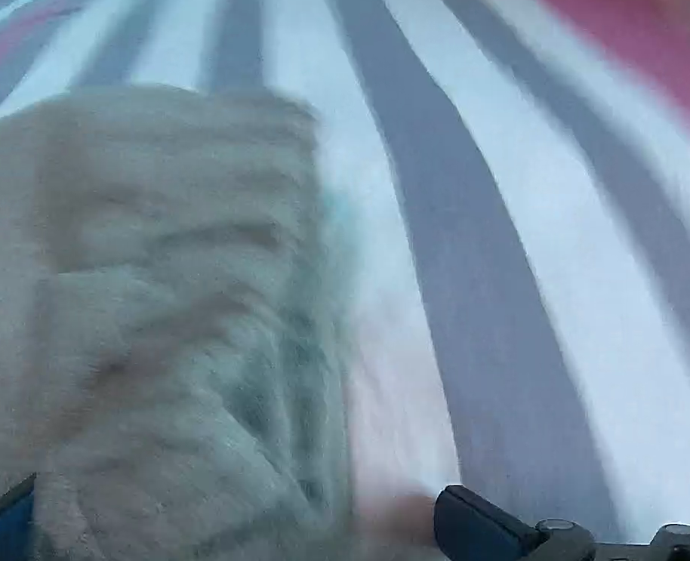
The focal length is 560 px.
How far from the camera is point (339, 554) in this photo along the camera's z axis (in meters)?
0.12

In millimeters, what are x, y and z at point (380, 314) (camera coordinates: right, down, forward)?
(12, 12, 194)

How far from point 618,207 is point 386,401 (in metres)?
0.16

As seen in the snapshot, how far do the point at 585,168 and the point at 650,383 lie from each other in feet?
0.43

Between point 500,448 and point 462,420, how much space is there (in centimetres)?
1.4

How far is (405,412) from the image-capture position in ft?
0.54

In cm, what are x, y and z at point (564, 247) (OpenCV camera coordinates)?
(9.2, -1.6, 22.0)

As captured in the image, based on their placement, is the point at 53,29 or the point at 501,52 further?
the point at 53,29

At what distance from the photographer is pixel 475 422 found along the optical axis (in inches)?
6.38

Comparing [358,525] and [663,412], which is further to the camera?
[663,412]

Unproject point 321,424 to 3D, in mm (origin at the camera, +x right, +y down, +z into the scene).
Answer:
(-6, 37, 140)

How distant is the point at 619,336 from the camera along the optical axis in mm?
186

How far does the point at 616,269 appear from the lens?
0.21m

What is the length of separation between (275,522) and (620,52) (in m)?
0.46

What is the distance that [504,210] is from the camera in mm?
236

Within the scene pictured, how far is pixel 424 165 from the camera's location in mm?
260

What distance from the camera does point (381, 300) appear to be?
19.8cm

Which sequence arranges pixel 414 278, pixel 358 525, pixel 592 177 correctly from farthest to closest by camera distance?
pixel 592 177, pixel 414 278, pixel 358 525

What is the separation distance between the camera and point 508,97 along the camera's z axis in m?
0.32

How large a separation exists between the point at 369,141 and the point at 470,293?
4.33 inches

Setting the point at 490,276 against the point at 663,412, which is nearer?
the point at 663,412

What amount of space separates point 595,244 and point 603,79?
0.663 feet

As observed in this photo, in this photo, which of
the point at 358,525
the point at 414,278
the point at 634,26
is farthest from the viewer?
the point at 634,26
